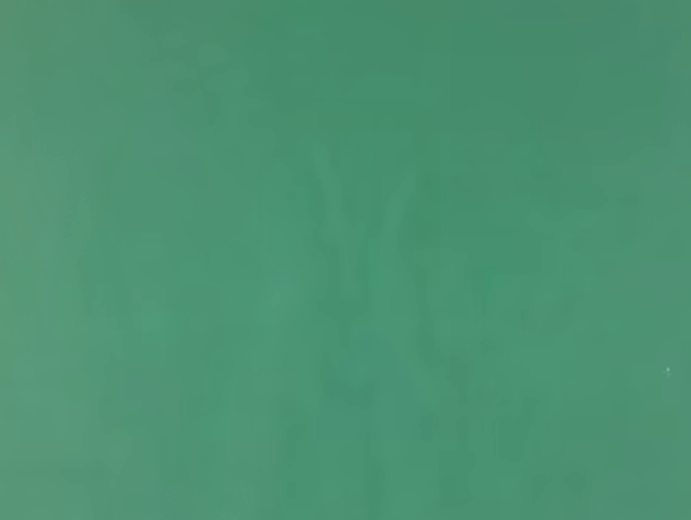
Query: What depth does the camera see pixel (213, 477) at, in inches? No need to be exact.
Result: 16
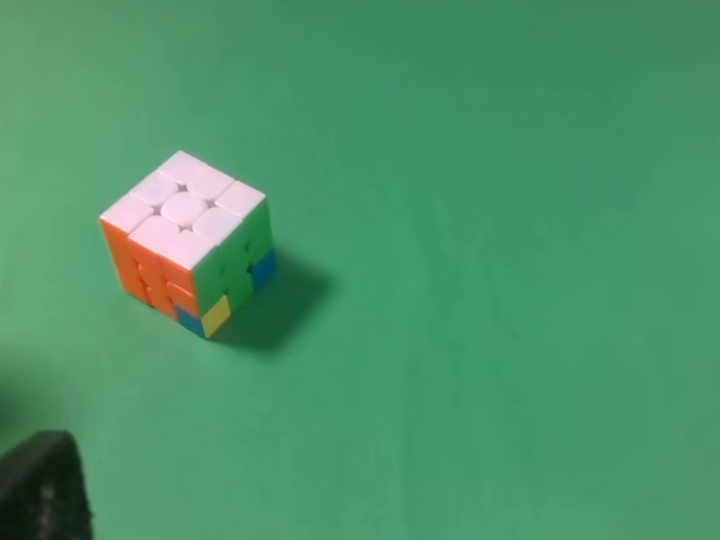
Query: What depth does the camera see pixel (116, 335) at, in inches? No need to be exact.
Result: 17
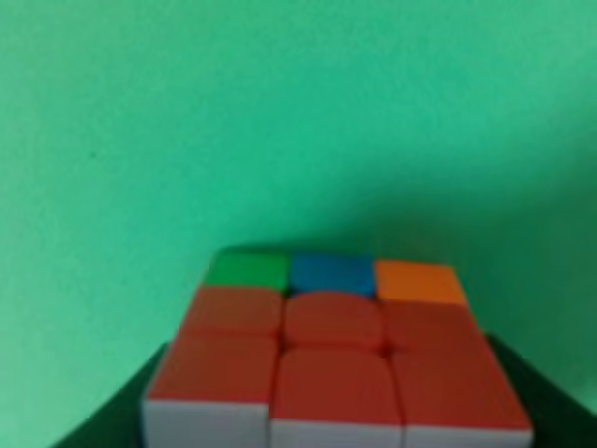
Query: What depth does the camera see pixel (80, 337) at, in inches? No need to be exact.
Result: 6
